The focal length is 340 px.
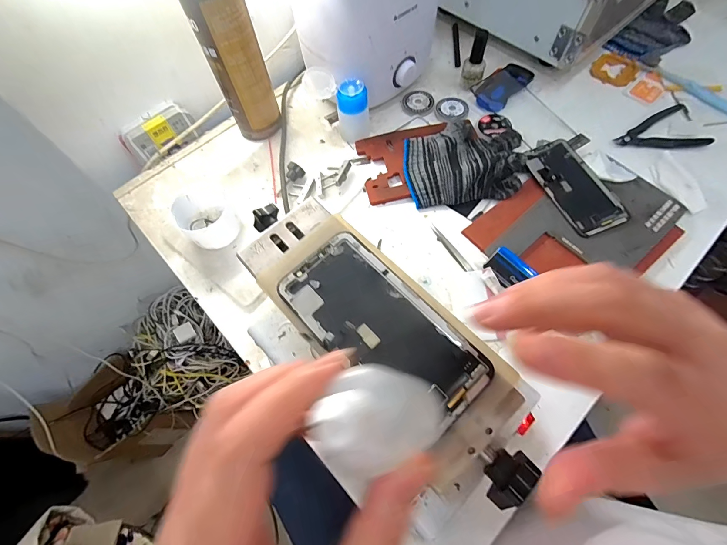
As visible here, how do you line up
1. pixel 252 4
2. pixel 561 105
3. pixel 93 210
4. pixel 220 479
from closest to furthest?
pixel 220 479, pixel 252 4, pixel 561 105, pixel 93 210

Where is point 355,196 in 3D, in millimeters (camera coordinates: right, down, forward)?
(-11, -100, 453)

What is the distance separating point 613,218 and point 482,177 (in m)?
0.16

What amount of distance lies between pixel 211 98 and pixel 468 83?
1.251 ft

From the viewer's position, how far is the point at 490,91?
0.50 meters

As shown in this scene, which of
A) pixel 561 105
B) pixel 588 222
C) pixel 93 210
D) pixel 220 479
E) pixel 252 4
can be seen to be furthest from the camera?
pixel 93 210

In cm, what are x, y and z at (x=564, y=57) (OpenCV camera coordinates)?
(28.3, -30.3, 48.2)

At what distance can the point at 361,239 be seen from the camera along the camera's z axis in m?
0.25

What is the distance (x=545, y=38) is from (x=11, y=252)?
944 millimetres

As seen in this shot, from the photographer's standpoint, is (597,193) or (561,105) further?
(561,105)

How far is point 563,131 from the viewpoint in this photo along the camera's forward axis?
1.580 ft

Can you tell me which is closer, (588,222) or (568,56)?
(588,222)

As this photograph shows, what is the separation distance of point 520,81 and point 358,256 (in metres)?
0.45

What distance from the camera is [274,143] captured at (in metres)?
0.49

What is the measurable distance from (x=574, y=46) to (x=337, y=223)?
0.46 m

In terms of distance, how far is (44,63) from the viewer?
1.201 feet

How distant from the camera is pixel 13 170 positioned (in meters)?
0.56

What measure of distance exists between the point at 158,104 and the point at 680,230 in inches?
26.66

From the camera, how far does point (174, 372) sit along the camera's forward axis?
830 mm

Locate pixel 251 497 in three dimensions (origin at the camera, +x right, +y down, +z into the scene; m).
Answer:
(-0.034, 0.067, 0.103)

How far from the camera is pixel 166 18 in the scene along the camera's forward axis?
0.40 meters

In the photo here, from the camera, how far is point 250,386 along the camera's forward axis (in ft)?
0.41

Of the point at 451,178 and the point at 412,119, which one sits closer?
the point at 451,178
